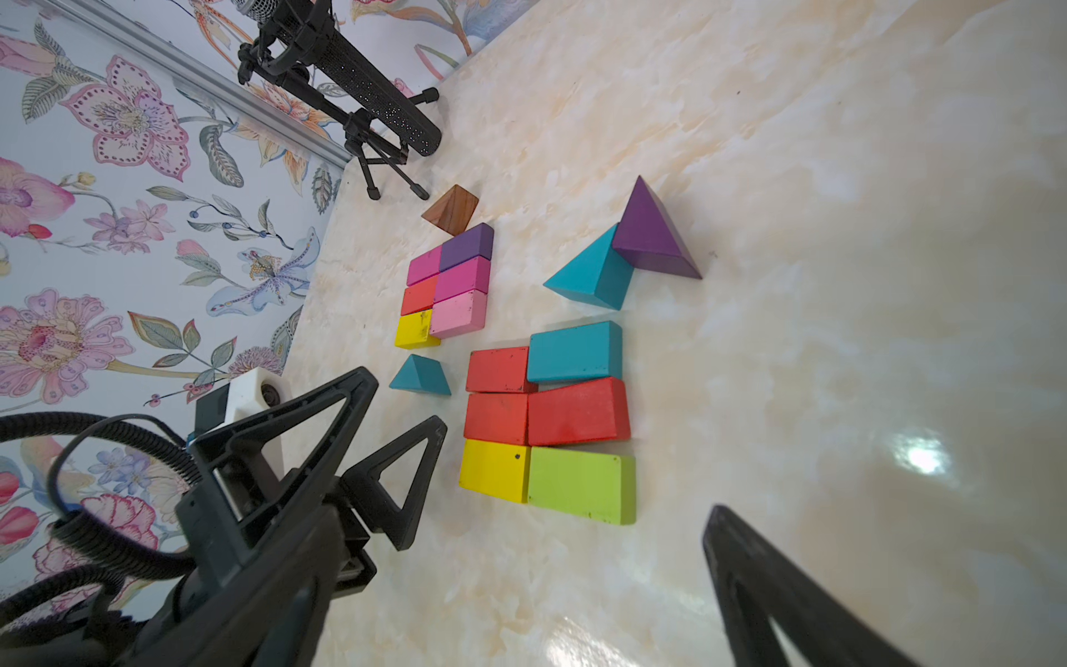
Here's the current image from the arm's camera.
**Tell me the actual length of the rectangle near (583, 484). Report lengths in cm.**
6.0

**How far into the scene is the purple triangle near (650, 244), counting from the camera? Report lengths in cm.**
19.1

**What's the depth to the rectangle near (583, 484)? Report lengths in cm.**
19.3

